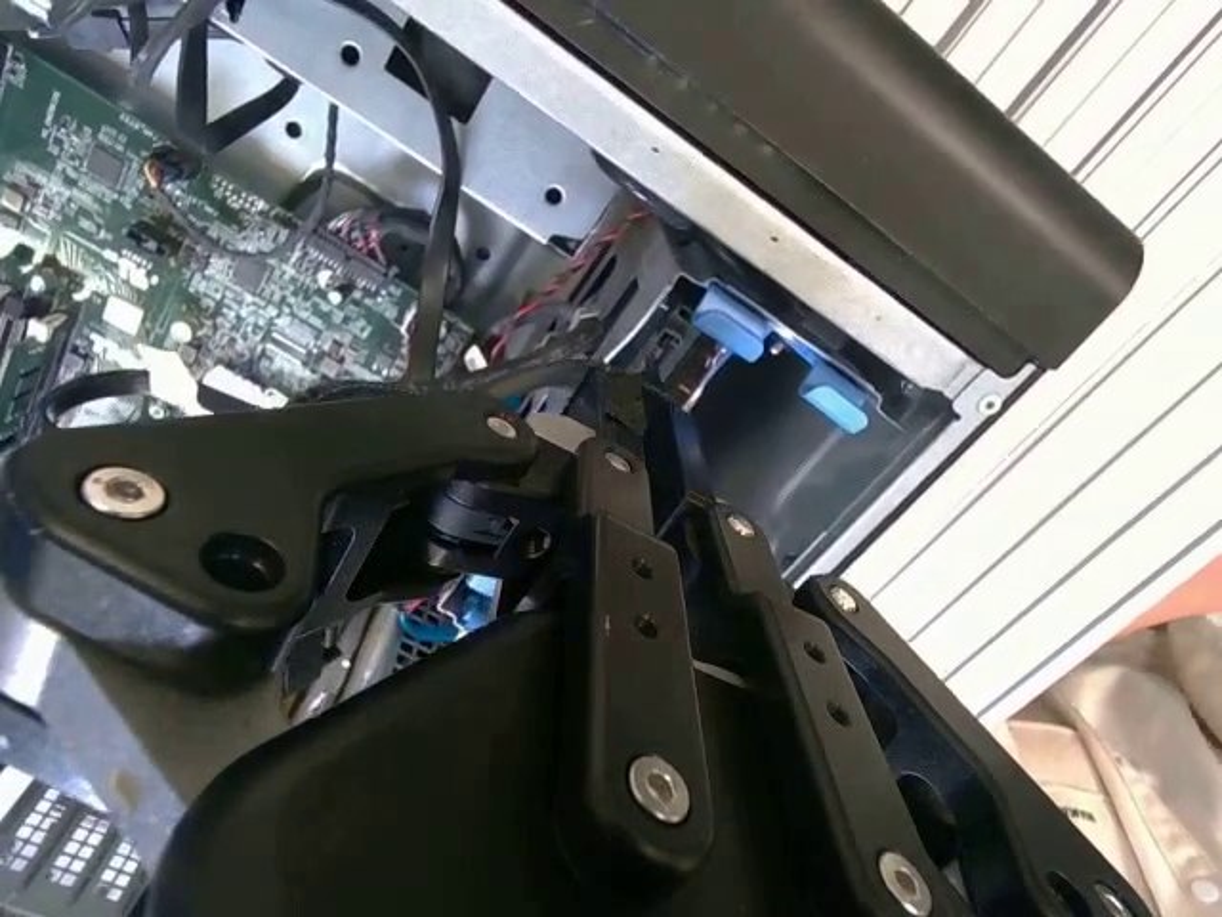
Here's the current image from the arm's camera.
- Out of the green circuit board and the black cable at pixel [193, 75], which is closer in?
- Comparing how far the green circuit board and the black cable at pixel [193, 75] are from the camera, the nearer is the black cable.
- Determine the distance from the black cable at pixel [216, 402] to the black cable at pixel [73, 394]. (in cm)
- The straight-line distance between the black cable at pixel [216, 402] and the black cable at pixel [73, 394] is 3.2 centimeters.
